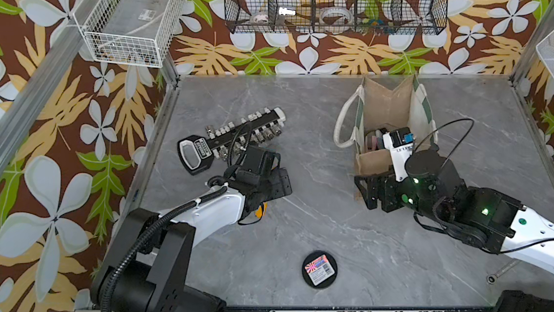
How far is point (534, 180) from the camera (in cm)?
99.0
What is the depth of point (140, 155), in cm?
108.2
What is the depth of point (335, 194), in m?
0.955
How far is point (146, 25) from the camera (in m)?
0.838
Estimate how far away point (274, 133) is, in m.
1.065
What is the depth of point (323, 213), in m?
0.923
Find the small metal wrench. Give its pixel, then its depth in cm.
(491, 279), 82.2 cm
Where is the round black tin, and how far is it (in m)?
(319, 269), 0.820 m
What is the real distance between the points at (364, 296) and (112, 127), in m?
0.745
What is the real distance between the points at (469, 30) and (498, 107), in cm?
26.1
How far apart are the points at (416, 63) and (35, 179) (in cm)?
105.3
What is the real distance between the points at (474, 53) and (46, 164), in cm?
118.3
